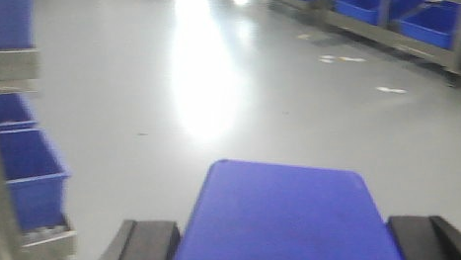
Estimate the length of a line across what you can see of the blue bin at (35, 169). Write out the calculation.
Physical size ≈ 29.6 cm
Endpoints: (25, 130), (49, 225)
Size in the image = √((49 − 25)² + (225 − 130)²) = 98 px
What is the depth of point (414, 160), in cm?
212.9
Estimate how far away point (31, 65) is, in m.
1.11
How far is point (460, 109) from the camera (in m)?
2.60
